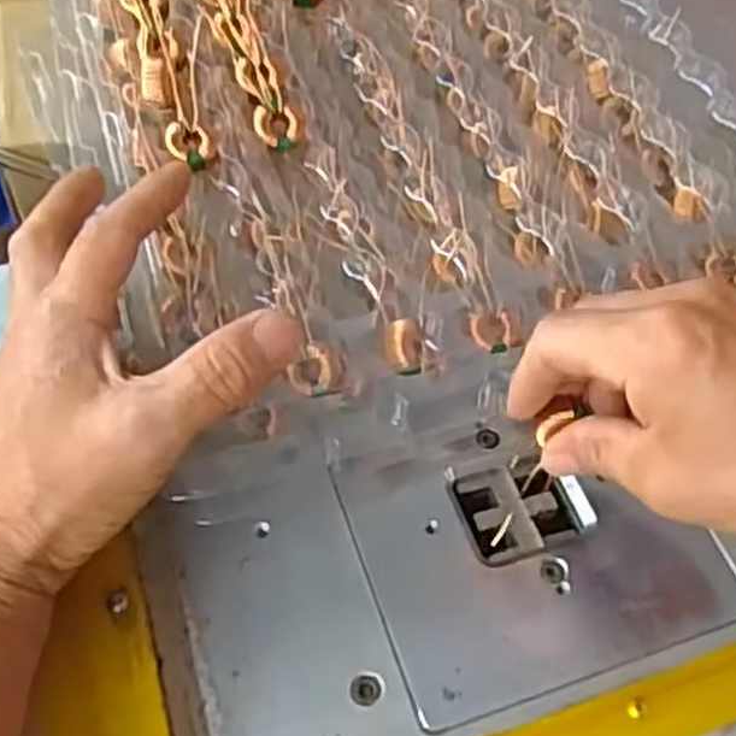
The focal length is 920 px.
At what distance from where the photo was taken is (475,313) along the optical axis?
1.193 ft

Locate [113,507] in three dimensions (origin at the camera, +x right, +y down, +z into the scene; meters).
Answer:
(-0.078, 0.043, 0.289)

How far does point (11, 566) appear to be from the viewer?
27.4cm

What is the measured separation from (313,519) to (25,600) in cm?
11.8

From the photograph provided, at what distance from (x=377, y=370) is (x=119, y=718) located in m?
0.154

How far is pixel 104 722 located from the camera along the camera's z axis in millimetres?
305

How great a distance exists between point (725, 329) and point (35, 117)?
1.166 ft

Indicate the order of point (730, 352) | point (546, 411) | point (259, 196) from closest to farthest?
point (730, 352)
point (546, 411)
point (259, 196)

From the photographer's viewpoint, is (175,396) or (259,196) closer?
(175,396)

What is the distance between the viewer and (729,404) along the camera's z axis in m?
0.269

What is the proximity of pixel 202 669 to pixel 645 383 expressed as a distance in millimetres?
182

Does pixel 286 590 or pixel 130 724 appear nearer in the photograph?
pixel 130 724

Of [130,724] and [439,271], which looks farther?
[439,271]

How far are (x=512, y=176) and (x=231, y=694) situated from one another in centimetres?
24.1

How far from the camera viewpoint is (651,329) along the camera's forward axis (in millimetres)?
280

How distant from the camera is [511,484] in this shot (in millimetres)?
386

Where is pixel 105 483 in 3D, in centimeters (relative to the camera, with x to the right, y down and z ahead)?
(-7.9, 3.5, 28.1)

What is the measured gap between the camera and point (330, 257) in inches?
14.90

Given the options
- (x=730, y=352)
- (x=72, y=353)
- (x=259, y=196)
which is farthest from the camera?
(x=259, y=196)

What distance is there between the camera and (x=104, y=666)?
0.315m

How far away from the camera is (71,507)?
28.0cm

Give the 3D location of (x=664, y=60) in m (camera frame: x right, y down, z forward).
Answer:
(0.141, -0.146, 0.427)

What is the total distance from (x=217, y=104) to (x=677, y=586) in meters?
0.280
